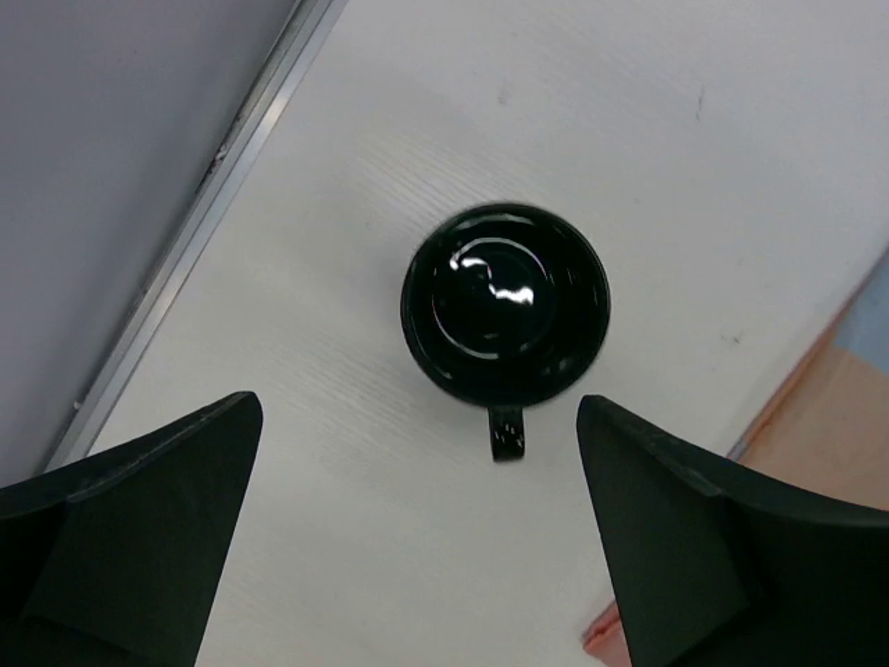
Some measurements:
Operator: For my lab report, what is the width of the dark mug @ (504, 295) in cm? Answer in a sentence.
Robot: The breadth of the dark mug @ (504, 295) is about 8.7 cm.
